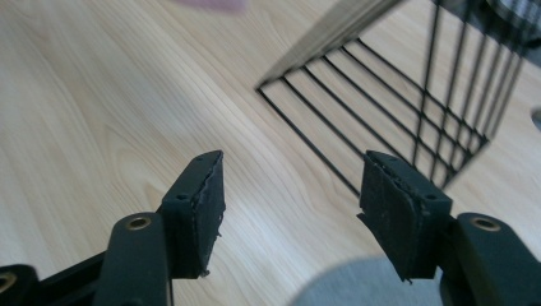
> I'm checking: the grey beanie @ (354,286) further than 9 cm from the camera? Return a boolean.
true
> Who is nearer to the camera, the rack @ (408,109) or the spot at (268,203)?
the spot at (268,203)
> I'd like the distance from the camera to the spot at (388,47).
34.6 cm
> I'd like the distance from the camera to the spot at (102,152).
23.4 cm
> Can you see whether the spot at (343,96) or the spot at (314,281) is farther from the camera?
the spot at (343,96)
